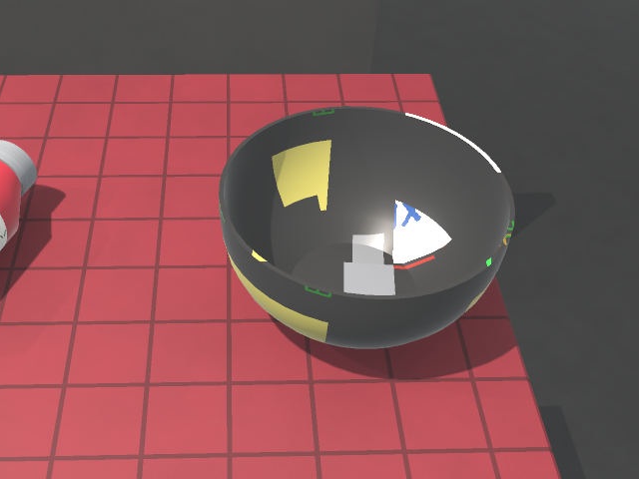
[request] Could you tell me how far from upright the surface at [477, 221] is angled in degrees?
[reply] roughly 20°
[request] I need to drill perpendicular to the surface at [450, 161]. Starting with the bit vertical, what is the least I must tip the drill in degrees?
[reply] roughly 85°
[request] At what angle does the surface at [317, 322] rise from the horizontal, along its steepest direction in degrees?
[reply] roughly 79°
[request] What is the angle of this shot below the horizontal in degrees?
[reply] roughly 44°
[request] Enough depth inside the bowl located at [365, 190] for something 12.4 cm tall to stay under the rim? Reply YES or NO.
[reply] NO
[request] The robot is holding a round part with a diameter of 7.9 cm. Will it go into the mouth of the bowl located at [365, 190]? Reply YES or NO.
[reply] YES
